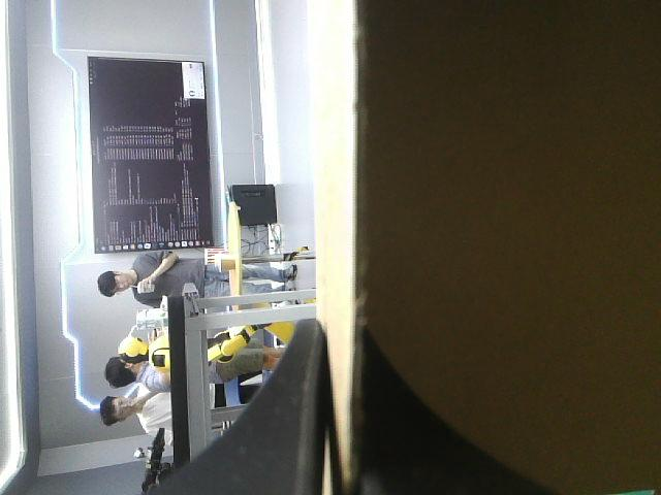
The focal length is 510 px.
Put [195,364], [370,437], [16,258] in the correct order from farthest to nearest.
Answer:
[16,258], [195,364], [370,437]

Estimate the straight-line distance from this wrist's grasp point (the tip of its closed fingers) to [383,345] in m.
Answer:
0.028

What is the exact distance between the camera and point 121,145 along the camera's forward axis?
509.3cm

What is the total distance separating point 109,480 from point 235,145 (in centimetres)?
339.2

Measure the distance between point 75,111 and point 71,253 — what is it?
1.369 meters

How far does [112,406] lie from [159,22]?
12.187 ft

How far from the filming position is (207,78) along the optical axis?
5338mm

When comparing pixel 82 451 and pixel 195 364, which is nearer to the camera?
pixel 195 364

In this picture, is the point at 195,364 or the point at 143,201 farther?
the point at 143,201

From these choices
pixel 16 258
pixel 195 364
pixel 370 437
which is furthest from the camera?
pixel 16 258

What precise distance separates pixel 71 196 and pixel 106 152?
1.772 ft

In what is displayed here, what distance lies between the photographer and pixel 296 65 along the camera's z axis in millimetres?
4782

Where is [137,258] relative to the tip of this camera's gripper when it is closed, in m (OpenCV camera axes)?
(-1.817, 0.318, 4.815)

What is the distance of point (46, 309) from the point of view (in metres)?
4.890

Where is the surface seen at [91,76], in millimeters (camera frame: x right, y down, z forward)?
(-2293, -1422, 5029)

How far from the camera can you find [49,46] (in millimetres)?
4931

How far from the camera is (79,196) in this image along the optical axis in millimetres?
4981

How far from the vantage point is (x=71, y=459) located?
487.5 cm

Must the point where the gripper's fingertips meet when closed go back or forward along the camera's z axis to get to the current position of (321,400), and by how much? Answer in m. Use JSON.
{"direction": "back", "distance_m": 0.030}

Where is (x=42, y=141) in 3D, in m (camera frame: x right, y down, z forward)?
(-2.697, -0.766, 4.906)

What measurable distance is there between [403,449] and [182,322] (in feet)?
5.838

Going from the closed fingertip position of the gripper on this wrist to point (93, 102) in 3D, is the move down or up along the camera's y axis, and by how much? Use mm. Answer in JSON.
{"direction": "up", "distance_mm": 1203}

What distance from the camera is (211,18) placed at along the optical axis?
17.574ft

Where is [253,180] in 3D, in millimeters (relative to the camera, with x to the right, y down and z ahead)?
(-780, -441, 5443)

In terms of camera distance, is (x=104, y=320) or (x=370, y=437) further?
(x=104, y=320)

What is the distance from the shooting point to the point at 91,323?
4.990m

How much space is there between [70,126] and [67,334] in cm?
200.6
